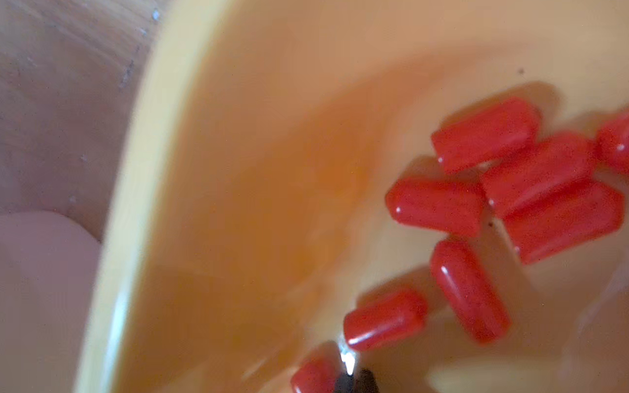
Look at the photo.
For this image, determine the depth of the surface at (541, 289). No need to be exact. Tell me briefly.
Answer:
The camera is 8cm from the surface at (541, 289).
Which is more close to camera, the surface at (473, 228) or the surface at (44, 163)? Tell me briefly.
Answer:
That's the surface at (473, 228).
Which is the more distant of the surface at (43, 258) and the surface at (612, 374)? Tell me briefly.
Answer:
My answer is the surface at (43, 258).
